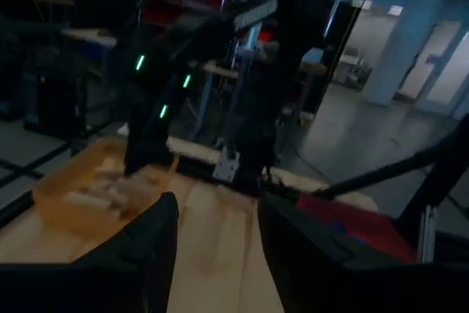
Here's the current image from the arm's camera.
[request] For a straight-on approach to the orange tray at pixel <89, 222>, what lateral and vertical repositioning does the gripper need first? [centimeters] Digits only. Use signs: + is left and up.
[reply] (17.7, -19.0)
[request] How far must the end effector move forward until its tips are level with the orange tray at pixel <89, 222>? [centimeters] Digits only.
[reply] 28.6
